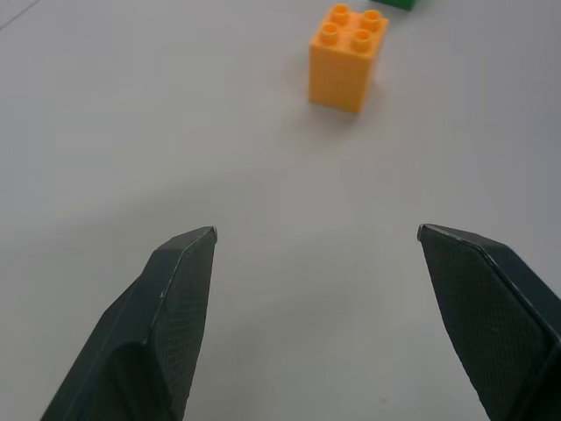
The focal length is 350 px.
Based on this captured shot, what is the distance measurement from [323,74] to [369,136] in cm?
4.0

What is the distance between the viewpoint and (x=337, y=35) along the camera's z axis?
0.542 ft

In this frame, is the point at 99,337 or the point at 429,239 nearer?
the point at 99,337

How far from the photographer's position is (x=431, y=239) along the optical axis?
94mm

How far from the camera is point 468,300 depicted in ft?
0.247

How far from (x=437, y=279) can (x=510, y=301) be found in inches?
1.04

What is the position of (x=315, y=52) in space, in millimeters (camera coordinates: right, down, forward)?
(17, -79, 170)

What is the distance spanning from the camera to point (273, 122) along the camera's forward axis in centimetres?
19.1

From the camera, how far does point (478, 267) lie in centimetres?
7.2

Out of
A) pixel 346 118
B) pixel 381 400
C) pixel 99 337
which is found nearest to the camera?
pixel 99 337

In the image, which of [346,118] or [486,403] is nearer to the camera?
[486,403]

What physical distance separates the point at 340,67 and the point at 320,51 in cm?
1.3

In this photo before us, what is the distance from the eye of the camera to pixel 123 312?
6.1 cm

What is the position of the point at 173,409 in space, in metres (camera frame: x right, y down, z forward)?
(-0.020, 0.036, 0.063)

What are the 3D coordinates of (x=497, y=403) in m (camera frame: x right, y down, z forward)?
(0.042, 0.037, 0.066)

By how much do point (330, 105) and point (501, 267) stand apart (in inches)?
5.65

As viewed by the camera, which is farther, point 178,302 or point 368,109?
point 368,109

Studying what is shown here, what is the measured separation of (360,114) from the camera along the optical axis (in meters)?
0.188

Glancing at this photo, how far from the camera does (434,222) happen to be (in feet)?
0.421

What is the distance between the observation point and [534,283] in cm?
6.4

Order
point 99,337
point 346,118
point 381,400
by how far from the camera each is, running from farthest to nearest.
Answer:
point 346,118, point 381,400, point 99,337
